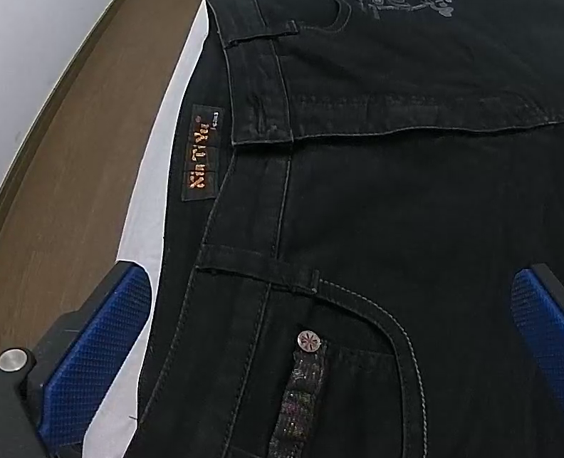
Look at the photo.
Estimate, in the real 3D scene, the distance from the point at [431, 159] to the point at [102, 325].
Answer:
Looks like 0.19m.
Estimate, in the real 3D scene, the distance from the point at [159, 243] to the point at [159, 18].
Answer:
Looks like 1.59m.
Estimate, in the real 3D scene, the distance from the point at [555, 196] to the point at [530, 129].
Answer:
Looks like 0.05m.
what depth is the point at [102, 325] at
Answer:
Approximately 0.09m.
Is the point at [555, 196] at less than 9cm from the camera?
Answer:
No.
